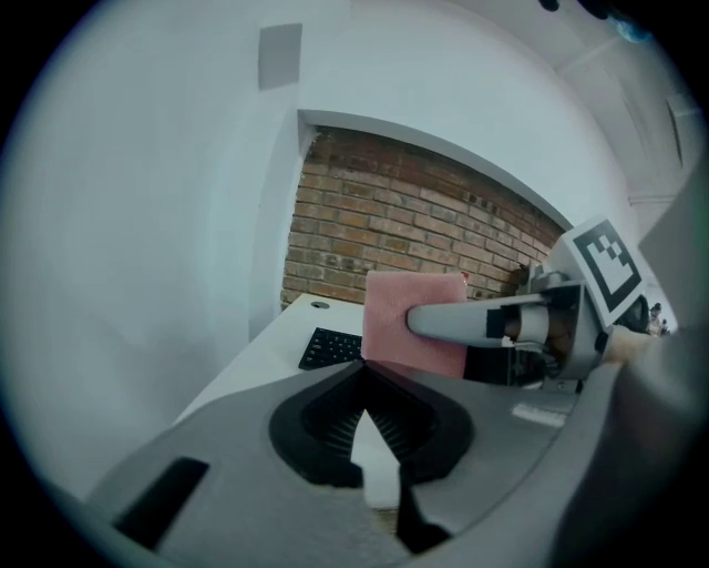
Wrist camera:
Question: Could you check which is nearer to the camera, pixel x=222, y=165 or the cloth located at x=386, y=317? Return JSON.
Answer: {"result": "cloth located at x=386, y=317"}

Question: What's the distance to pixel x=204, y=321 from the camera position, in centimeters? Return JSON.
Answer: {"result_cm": 45.8}

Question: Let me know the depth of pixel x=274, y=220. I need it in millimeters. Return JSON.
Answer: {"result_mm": 514}

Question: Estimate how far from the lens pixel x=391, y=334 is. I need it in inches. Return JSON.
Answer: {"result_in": 5.7}

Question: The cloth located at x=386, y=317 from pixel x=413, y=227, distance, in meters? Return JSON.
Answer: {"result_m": 0.580}

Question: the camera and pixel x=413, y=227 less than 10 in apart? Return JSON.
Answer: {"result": false}

